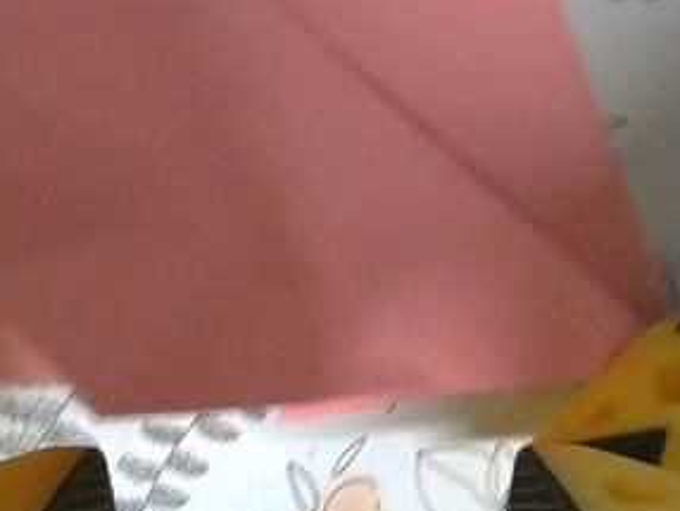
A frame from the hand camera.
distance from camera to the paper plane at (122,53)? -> 0.099 meters
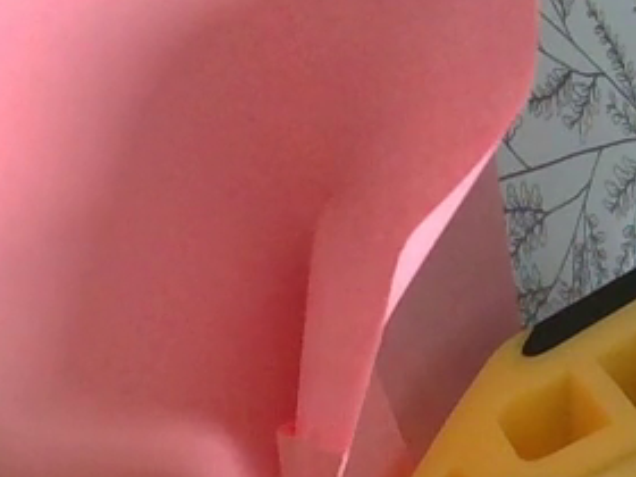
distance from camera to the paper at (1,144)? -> 0.078 meters
